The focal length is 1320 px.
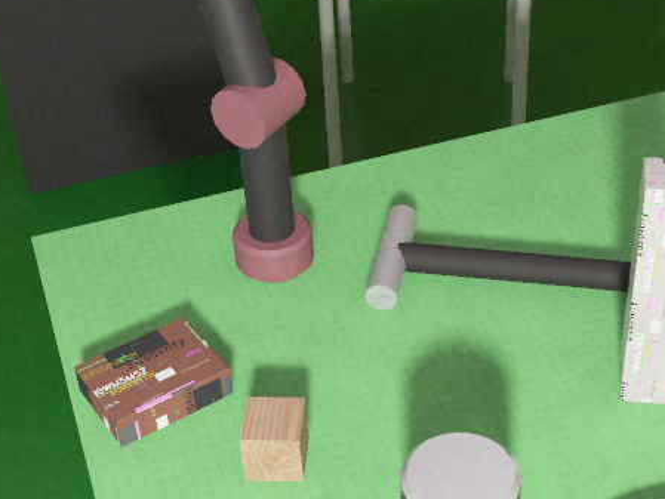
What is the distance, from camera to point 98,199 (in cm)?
279.9

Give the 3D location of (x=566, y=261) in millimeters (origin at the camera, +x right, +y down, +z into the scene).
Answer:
(193, 10, 1089)

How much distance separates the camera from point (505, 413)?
99.3 centimetres

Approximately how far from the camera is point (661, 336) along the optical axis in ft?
3.118

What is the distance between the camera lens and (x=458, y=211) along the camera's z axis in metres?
1.192

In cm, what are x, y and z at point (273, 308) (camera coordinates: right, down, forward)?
(-4.9, 4.9, 110.1)

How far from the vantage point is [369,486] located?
945 millimetres

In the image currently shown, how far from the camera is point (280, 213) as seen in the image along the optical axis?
1098 millimetres

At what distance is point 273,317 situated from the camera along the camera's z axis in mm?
1093

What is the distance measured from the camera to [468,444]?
2.700ft

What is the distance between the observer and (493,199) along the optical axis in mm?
1203

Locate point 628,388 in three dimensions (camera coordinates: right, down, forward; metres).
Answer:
(0.222, 0.104, 0.987)
